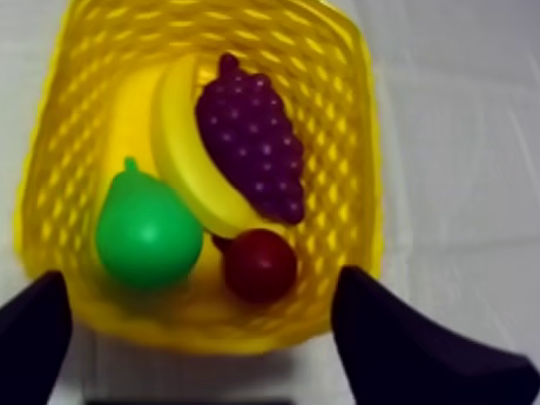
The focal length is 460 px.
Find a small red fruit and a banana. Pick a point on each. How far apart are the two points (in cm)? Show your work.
Small red fruit: at (261, 263), depth: about 25.2 cm
Banana: at (182, 157), depth: about 29.4 cm
Gap in the image plane: about 7.7 cm
Depth gap = 29.4 - 25.2 = 4.2 cm
Distance = sqrt(gap in the image plane^2 + depth gap^2) = sqrt(7.7^2 + 4.2^2) = 8.8 cm
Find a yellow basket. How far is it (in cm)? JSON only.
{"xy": [65, 140], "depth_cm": 24.4}
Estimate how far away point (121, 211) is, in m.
0.248
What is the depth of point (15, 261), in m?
0.282
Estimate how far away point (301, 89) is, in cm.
32.0
